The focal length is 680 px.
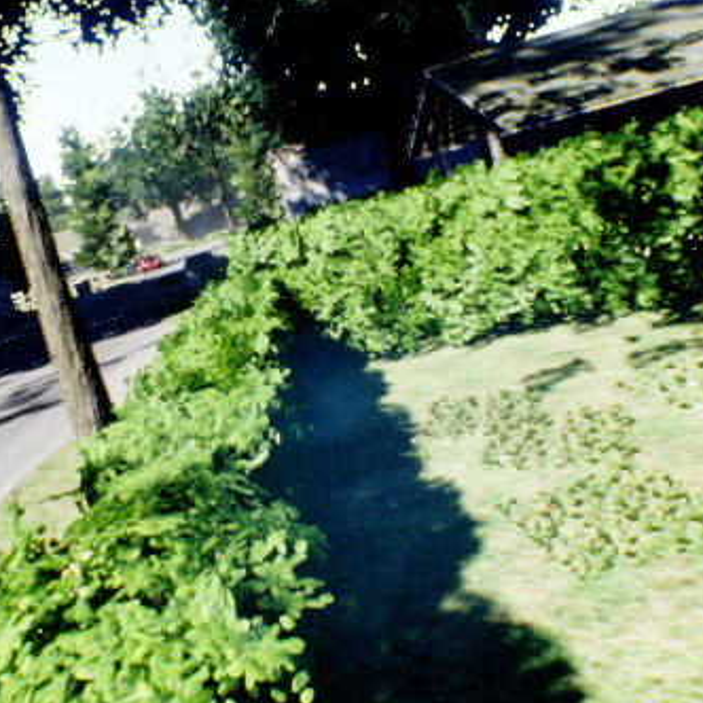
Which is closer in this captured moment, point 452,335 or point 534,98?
point 452,335

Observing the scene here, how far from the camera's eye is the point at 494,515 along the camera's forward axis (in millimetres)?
6863

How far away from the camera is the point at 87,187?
63.5 metres

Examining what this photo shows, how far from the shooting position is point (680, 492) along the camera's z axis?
6457 mm

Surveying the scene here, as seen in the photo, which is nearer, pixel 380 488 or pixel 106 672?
pixel 106 672

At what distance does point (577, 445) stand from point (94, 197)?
6501cm

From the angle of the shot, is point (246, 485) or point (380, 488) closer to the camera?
point (246, 485)

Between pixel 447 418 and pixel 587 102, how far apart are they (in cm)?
880

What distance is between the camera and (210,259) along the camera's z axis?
39.1 m

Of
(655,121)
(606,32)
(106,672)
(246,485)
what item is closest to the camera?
(106,672)

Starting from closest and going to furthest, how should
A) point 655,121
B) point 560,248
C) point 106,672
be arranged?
point 106,672 → point 560,248 → point 655,121

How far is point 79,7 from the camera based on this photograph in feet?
109

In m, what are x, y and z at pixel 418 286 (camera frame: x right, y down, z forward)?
(1.13, -1.19, 12.41)

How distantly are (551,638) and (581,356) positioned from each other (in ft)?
20.6

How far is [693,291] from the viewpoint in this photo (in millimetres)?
12695

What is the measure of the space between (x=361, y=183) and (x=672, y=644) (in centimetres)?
5710

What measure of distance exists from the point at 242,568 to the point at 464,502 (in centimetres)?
473

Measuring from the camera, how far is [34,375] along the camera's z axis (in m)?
21.7

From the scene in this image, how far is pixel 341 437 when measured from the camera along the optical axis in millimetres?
9780

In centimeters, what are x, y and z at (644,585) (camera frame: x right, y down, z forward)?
(212, 172, 546)

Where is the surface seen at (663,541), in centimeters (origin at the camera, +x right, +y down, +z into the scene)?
(247, 151, 594)

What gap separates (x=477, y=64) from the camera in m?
18.7

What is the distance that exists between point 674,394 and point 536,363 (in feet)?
8.69
